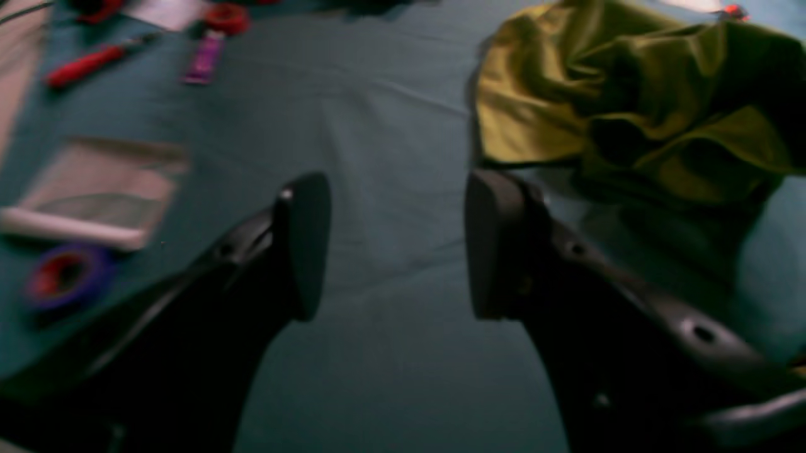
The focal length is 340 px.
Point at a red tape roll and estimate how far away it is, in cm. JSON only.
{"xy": [236, 21], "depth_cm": 42.1}
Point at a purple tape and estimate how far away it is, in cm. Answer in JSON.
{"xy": [199, 74], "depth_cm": 37.6}
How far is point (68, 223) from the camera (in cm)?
25.8
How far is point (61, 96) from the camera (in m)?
0.349
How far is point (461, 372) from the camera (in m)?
0.235
